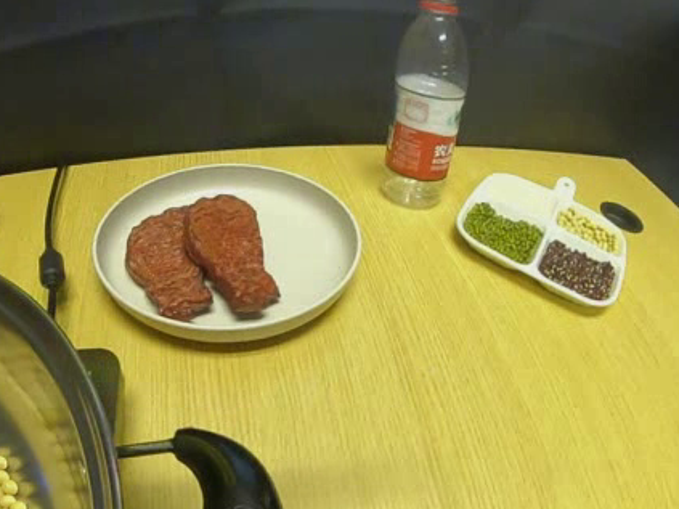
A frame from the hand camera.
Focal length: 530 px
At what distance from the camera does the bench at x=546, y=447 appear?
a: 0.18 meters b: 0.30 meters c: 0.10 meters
b: 0.30 meters
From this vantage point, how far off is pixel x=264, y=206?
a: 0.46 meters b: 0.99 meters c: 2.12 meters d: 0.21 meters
a: 0.46 meters
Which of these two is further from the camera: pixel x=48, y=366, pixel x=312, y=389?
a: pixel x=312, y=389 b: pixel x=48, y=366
a: pixel x=312, y=389
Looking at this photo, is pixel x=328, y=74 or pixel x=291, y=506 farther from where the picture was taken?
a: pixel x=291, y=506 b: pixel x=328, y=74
b: pixel x=328, y=74
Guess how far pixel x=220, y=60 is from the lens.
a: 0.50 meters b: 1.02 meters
a: 0.50 meters
